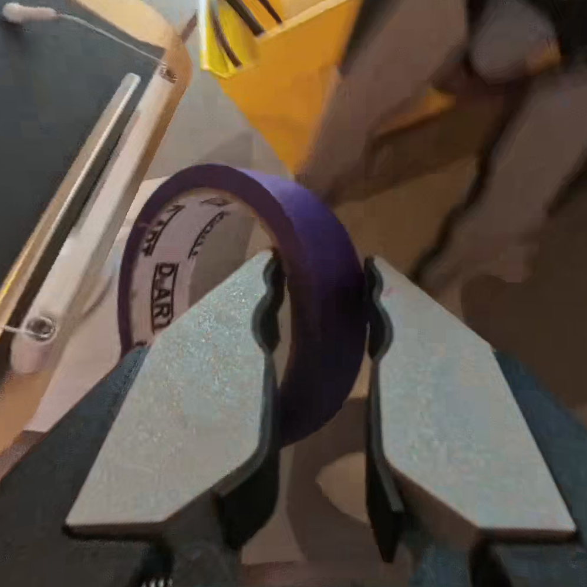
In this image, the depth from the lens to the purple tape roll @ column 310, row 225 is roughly 130 millimeters.
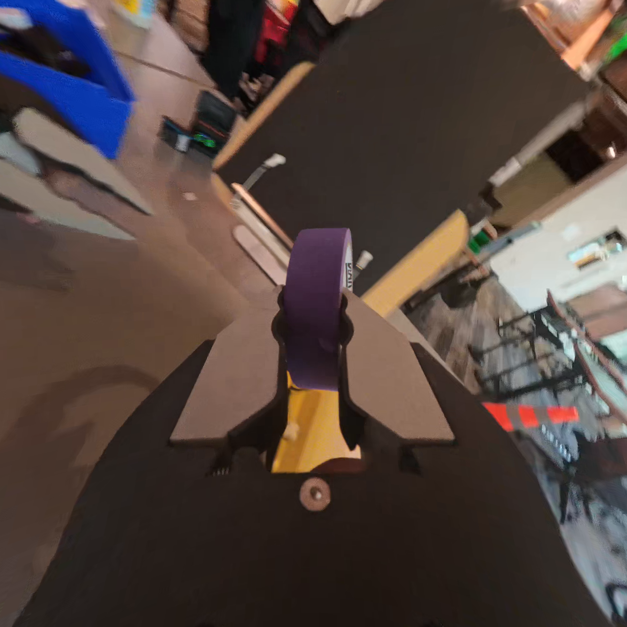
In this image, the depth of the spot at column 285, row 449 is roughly 322 millimeters.
